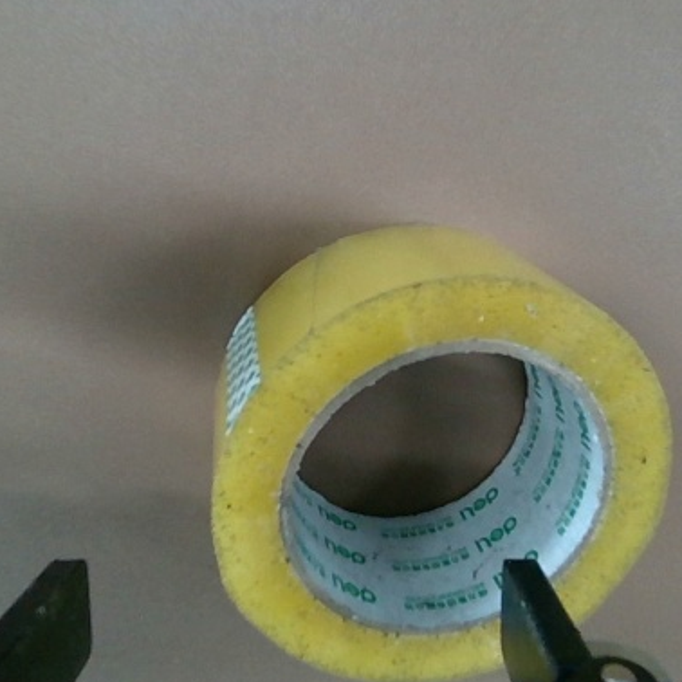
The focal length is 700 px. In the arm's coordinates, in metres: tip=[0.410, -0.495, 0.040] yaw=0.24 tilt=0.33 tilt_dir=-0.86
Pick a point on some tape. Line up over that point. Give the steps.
Tape: pixel (381, 599)
Where the gripper would land: (297, 575)
Error right in the image ~ 0.021 m
Error up in the image ~ -0.014 m
Image right, in the arm's axes = (cos(yaw), sin(yaw)) = (cos(0.24), sin(0.24)) = (0.971, 0.238)
Image up, in the arm's axes = (-sin(yaw), cos(yaw)) = (-0.238, 0.971)
Move = error right * image right + error up * image up = 0.021 * (0.971, 0.238) + (-0.014) * (-0.238, 0.971) = (0.024, -0.009) m
Goal = tip + move = (0.410, -0.495) + (0.024, -0.009) = (0.434, -0.504) m
Length of the move = sqrt(0.024**2 + (-0.009)**2) = 0.026 m
Lined up before moving (within 0.02 m)? 0.026 >= 0.02, so no
